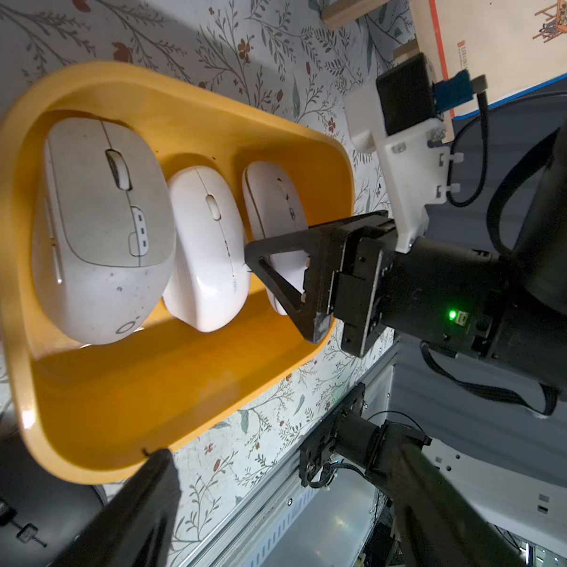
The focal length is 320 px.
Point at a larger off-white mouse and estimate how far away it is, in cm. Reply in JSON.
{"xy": [102, 231], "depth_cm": 13.5}
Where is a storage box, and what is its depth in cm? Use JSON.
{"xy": [122, 392], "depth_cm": 17.7}
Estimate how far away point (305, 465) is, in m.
0.43
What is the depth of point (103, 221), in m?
0.13
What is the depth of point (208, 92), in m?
0.14
